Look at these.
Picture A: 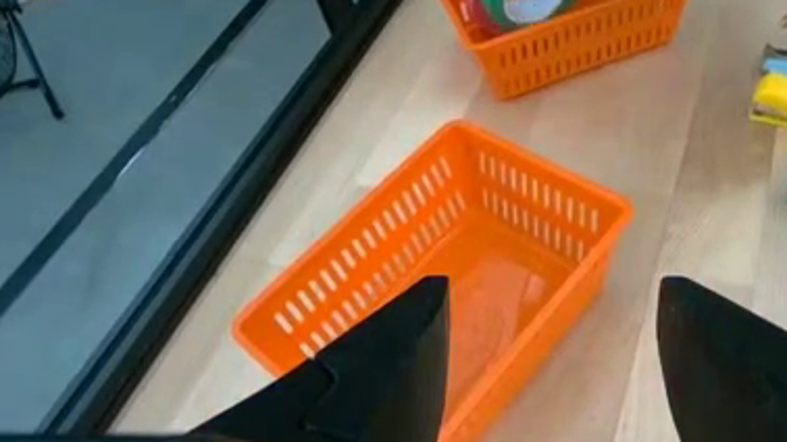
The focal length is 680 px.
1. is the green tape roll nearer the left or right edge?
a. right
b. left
a. right
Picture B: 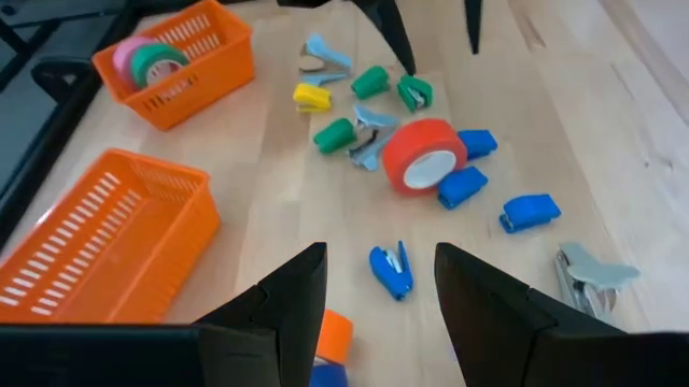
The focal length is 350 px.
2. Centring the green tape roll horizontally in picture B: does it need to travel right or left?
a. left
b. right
b. right
